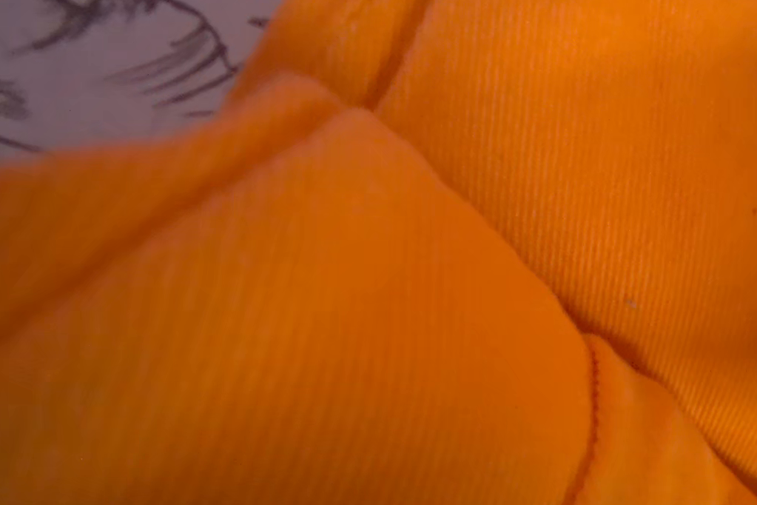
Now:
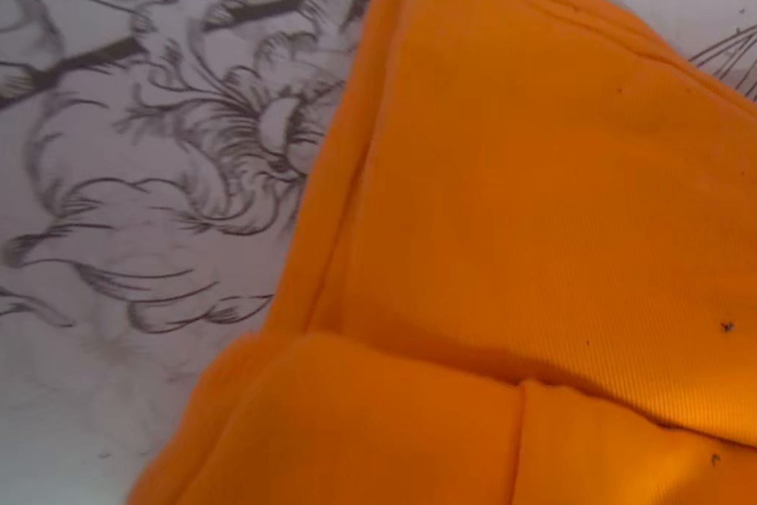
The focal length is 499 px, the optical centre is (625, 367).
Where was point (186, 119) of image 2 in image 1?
out of view
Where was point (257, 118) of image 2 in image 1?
out of view
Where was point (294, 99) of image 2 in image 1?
out of view
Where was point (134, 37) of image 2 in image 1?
out of view
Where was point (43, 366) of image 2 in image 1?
out of view
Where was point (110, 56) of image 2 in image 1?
out of view
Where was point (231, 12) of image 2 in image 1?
out of view
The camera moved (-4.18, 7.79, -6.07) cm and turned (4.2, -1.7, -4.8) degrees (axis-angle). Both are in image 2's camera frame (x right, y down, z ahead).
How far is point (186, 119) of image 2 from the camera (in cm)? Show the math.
In image 1: out of view, so can't triangulate
Estimated depth ≈ 12.8 cm
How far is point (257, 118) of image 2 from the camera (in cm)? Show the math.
In image 1: out of view, so can't triangulate
Estimated depth ≈ 13.2 cm
